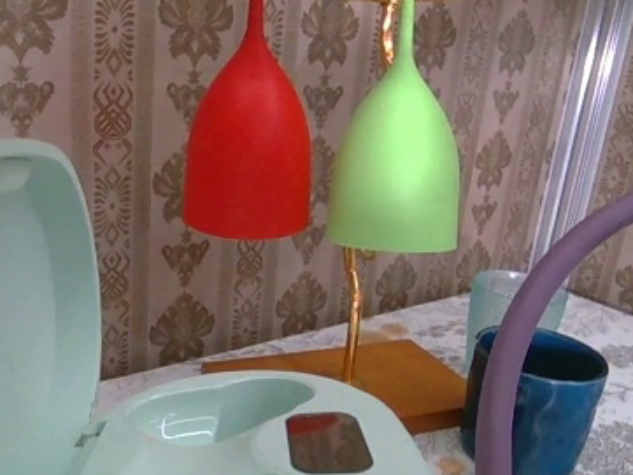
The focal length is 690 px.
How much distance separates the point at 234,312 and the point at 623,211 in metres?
0.511

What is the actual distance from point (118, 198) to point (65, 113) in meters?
0.081

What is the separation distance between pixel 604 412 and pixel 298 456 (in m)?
0.608

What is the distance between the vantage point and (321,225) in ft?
2.272

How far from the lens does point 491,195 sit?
0.872 m

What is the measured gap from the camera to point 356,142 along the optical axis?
0.424 metres

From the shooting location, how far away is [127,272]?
558mm

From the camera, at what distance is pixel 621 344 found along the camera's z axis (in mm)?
766

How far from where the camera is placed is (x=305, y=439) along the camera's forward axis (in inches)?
2.94

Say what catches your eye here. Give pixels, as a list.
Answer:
- purple cable (553, 267)

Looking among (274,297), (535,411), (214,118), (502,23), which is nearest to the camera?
(214,118)

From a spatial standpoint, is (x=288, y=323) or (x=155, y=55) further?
(x=288, y=323)

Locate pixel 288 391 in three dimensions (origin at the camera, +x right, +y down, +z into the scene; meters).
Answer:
(-0.004, 0.020, 0.086)

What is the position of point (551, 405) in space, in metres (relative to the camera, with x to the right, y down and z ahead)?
(0.154, 0.112, 0.469)

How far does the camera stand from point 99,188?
52.2 centimetres

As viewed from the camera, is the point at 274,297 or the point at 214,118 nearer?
the point at 214,118

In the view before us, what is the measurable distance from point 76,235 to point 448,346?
64.4cm

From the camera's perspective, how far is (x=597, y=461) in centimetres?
53.5
